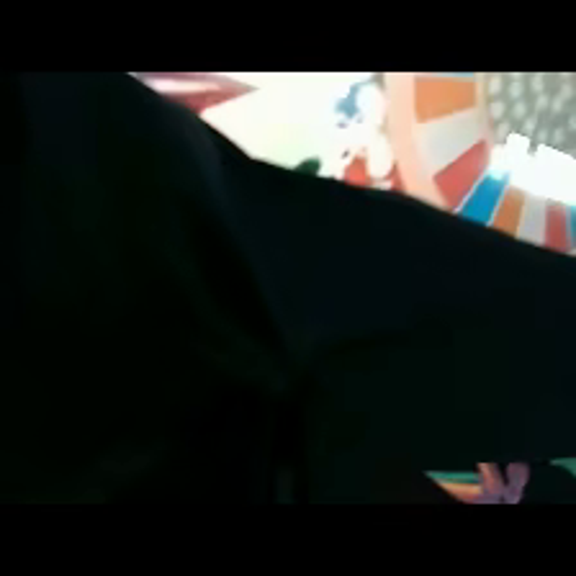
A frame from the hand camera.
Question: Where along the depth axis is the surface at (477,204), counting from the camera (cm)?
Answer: 36

